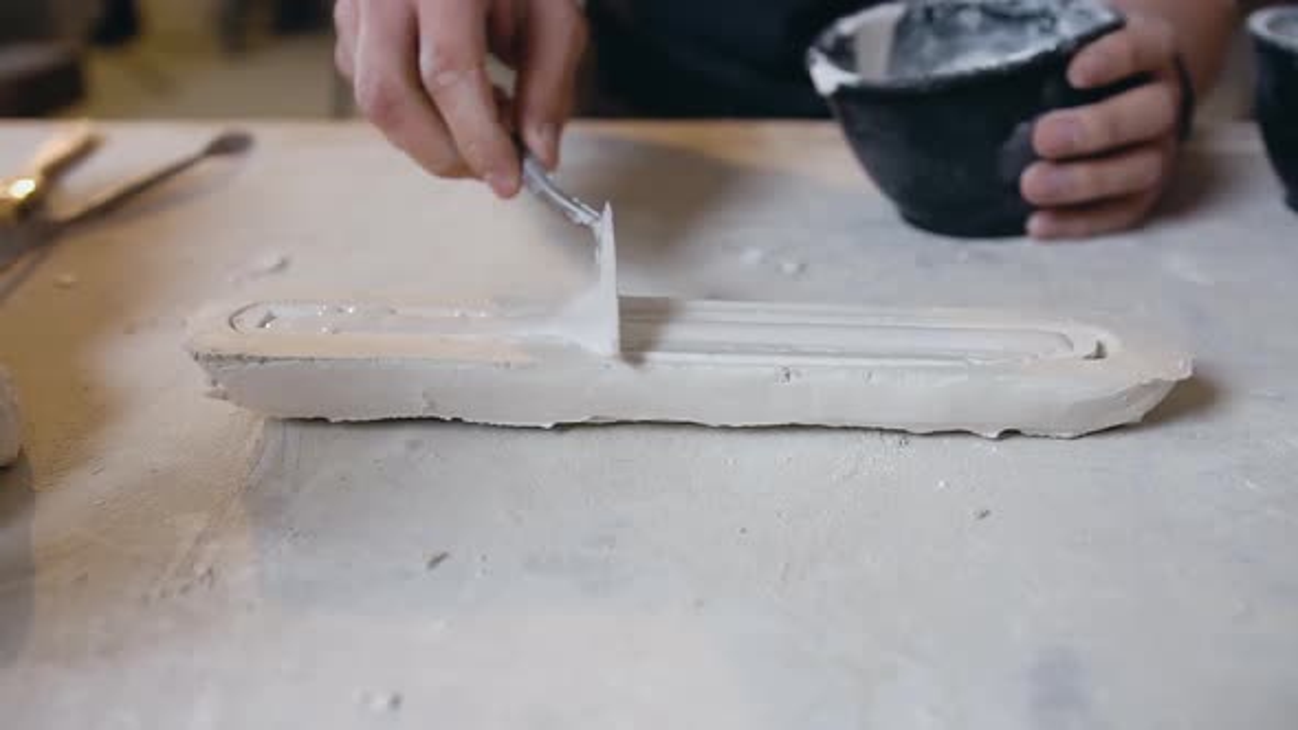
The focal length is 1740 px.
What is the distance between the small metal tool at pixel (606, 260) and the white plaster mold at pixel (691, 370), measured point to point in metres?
They're about 0.060 m apart.
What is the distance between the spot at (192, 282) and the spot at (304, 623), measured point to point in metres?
They're about 0.283 m apart.
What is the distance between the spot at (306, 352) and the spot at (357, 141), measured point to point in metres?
They're about 0.355 m apart.
